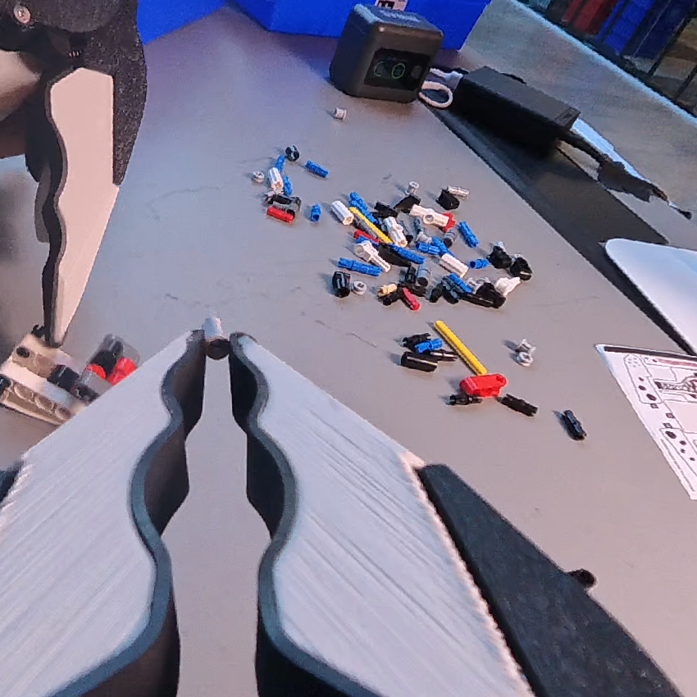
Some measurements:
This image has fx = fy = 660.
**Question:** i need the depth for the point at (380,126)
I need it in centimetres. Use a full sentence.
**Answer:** Along the camera's viewing axis, the point at (380,126) is 56 centimetres out.

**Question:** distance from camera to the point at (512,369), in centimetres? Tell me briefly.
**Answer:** The point at (512,369) sits 37 centimetres from the camera.

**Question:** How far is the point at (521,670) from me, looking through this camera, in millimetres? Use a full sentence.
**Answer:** Measured from the camera, the point at (521,670) is 70 millimetres away.

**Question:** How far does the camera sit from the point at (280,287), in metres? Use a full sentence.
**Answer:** The z-distance from the camera to the point at (280,287) is 0.34 metres.

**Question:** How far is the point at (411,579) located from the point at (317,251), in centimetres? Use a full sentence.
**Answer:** The direct distance between the point at (411,579) and the point at (317,251) works out to 32 centimetres.

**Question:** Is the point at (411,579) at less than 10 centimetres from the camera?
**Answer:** Yes.

